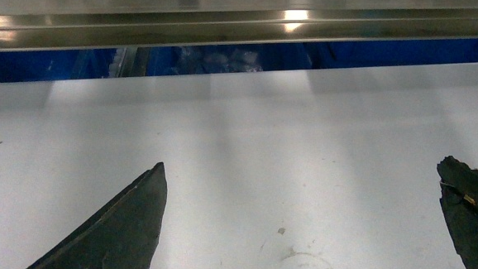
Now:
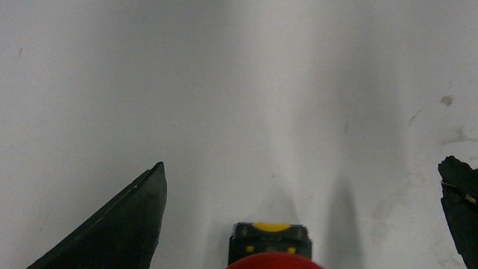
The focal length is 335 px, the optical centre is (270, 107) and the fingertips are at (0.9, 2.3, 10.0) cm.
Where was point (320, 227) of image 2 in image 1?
out of view
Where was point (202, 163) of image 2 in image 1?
out of view
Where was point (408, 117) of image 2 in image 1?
[258, 247]
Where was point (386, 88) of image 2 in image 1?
[244, 230]
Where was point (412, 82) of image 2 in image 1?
[259, 223]
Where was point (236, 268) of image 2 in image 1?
out of view
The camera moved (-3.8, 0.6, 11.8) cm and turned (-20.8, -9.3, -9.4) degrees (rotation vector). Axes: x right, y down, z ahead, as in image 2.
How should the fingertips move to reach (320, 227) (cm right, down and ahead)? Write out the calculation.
In image 1: out of view, so can't triangulate
Depth by eye ~ 13.5 cm
Right of the camera = (x - centre x) * depth / focal length = (320 - 270) * 13.5 / 335 = 2.0 cm
Down from the camera = (y - centre y) * depth / focal length = (227 - 107) * 13.5 / 335 = 4.8 cm
Offset = (right, down, depth) - fingertips = (2.0, 4.8, 13.5) - (0.9, 2.3, 10.0) = (1.1, 2.5, 3.5) cm
Between the fingers? no
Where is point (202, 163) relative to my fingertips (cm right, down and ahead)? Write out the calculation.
In image 1: out of view, so can't triangulate
Depth by eye ~ 14.2 cm
Right of the camera = (x - centre x) * depth / focal length = (202 - 270) * 14.2 / 335 = -2.9 cm
Down from the camera = (y - centre y) * depth / focal length = (163 - 107) * 14.2 / 335 = 2.4 cm
Offset = (right, down, depth) - fingertips = (-2.9, 2.4, 14.2) - (0.9, 2.3, 10.0) = (-3.8, 0.1, 4.2) cm
Between the fingers? no
